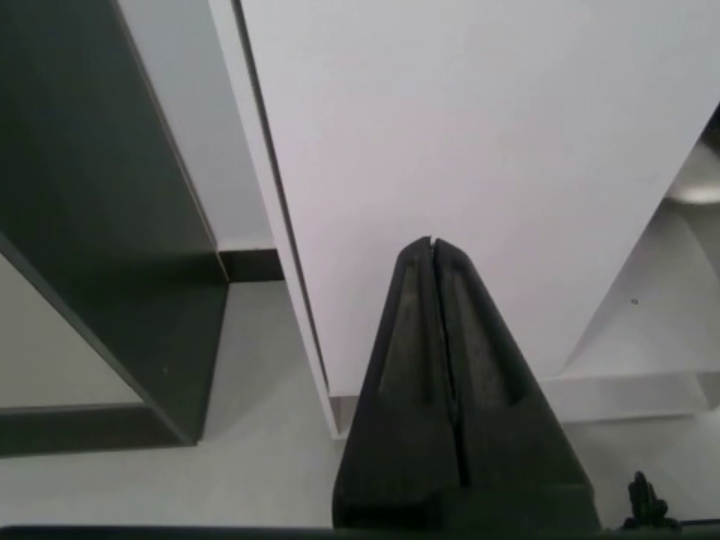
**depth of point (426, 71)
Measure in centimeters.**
21.2

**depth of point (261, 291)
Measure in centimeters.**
70.2

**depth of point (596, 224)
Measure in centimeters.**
29.2

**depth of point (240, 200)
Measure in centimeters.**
58.9

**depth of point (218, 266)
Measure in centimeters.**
66.3

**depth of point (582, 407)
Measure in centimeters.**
54.9

